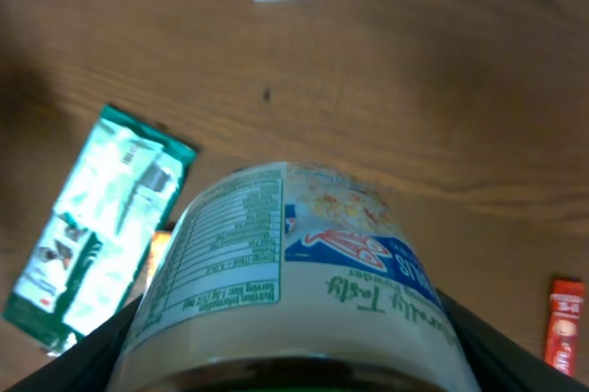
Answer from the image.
approx. length of the green packet at pixel (115, 202):
11.8 in
camera depth of the red packet at pixel (567, 291):
15.5 in
